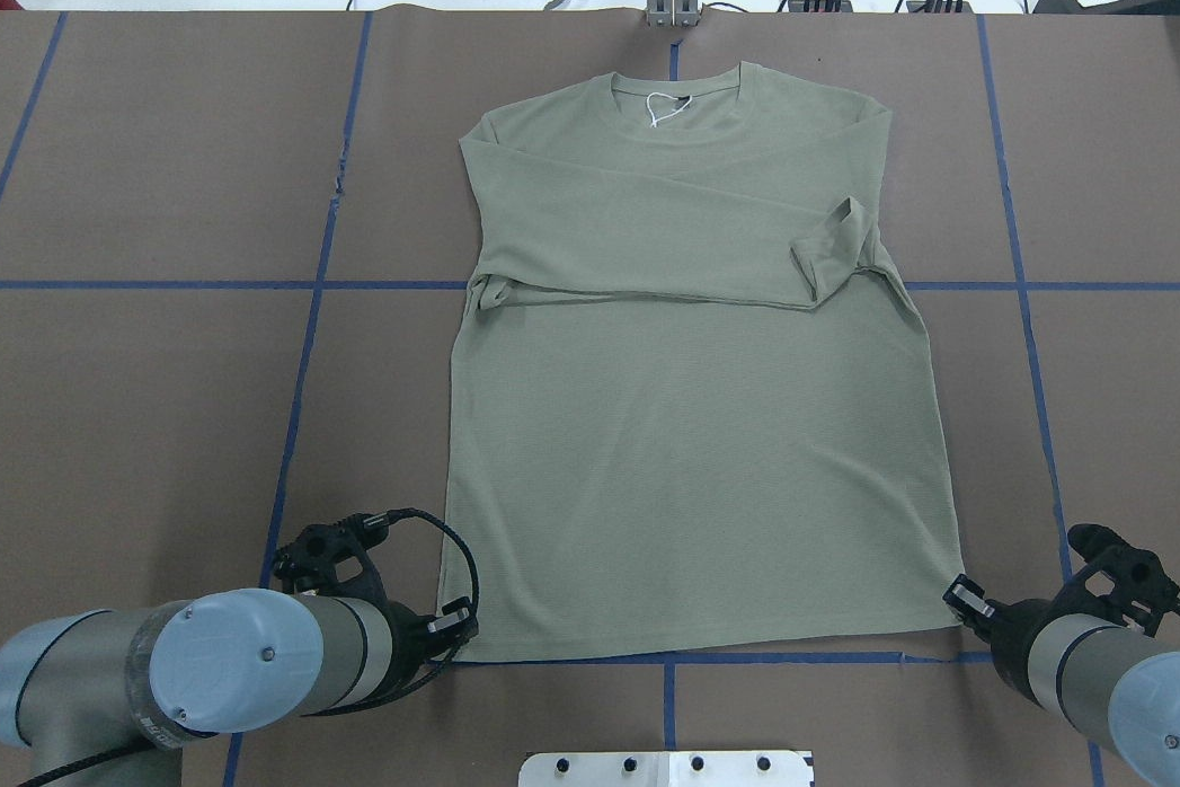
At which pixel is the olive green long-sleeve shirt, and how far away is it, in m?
(743, 440), 0.835 m
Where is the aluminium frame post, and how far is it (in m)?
(672, 0), 0.989 m
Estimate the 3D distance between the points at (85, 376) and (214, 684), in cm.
61.6
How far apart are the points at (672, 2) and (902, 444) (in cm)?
61.7
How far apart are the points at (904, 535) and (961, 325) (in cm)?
25.5
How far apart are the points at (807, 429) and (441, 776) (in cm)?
48.2
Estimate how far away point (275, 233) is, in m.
0.927
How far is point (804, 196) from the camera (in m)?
0.936
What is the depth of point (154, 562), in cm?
78.5
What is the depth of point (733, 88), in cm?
99.4
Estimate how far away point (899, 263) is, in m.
0.914
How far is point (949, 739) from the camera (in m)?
0.734
